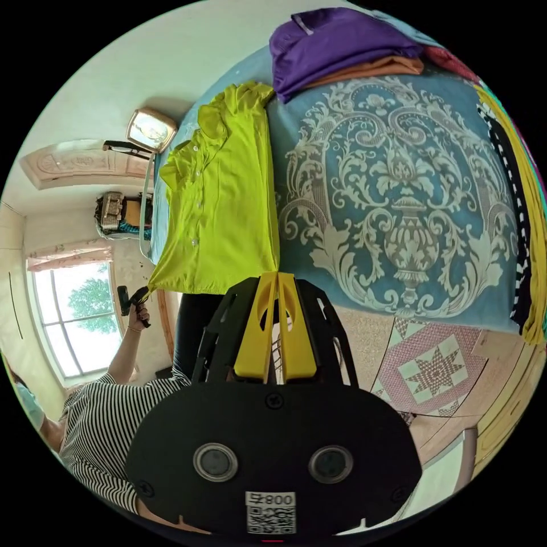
Of the spot at pixel column 363, row 345 and the spot at pixel column 388, row 310, which sits deeper in the scene?
Answer:
The spot at pixel column 363, row 345
Give me the range from the camera to the spot at pixel column 330, row 258. Use centimetres.
Answer:
24.9 cm
What is the distance between the camera and the spot at pixel column 379, row 178? Use centimetres.
Answer:
18.5 cm
Tell me the depth offset from the spot at pixel column 359, row 326 to the spot at pixel column 149, row 211. Use centimetres.
Answer:
130.9 cm
